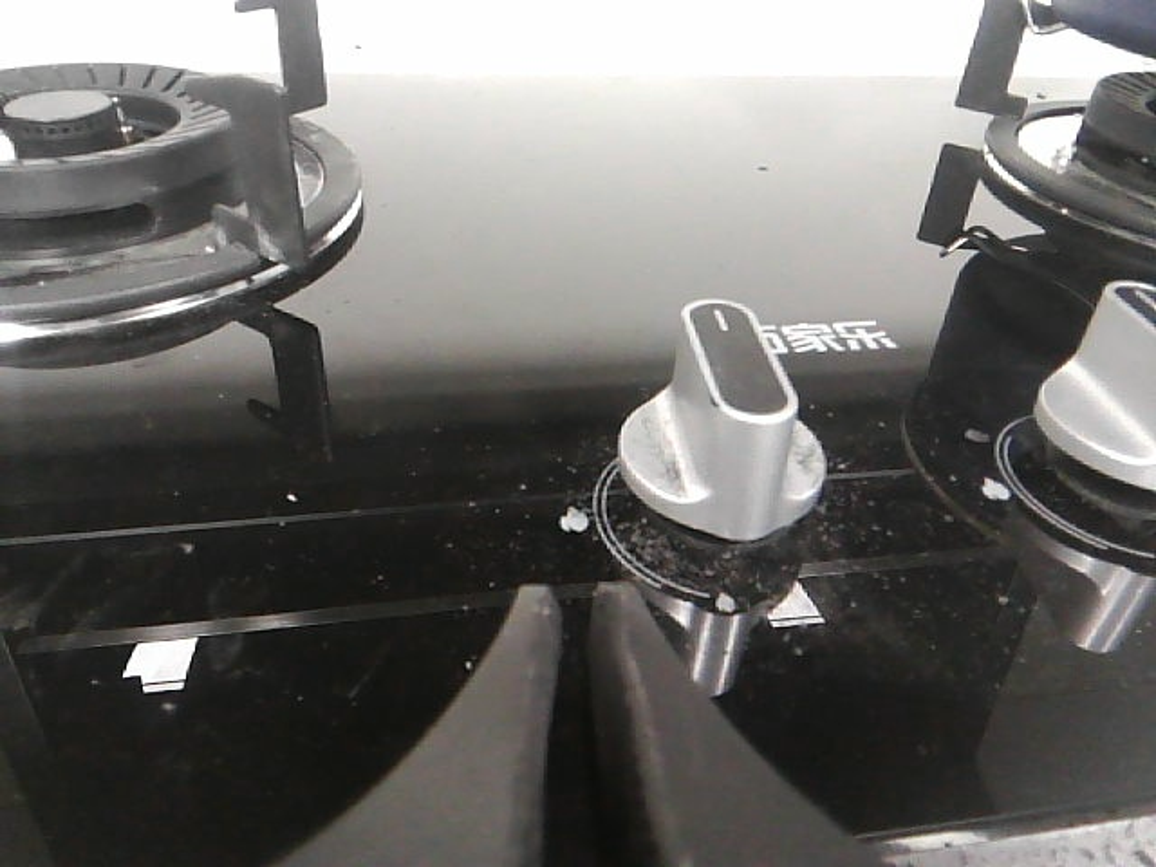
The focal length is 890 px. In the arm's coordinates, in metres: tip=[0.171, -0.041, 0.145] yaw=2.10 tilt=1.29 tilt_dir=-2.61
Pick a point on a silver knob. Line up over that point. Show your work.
Silver knob: pixel (723, 443)
Spot straight below the gripper: (565, 826)
Gap right in the image ≈ 0.028 m
Gap up in the image ≈ 0.056 m
Image right, in the arm's axes = (cos(yaw), sin(yaw)) = (cos(2.10), sin(2.10)) = (-0.505, 0.863)
Image up, in the arm's axes = (-sin(yaw), cos(yaw)) = (-0.863, -0.505)
Move = gap right × image right + gap up × image up = 0.028 × (-0.505, 0.863) + 0.056 × (-0.863, -0.505) = (-0.062, -0.004) m
New position = tip + move = (0.171, -0.041) + (-0.062, -0.004) = (0.109, -0.045) m
Length of the move = √((-0.062)² + (-0.004)²) = 0.062 m
Lined up before the move (within 0.02 m)? 0.062 ≥ 0.02, so no
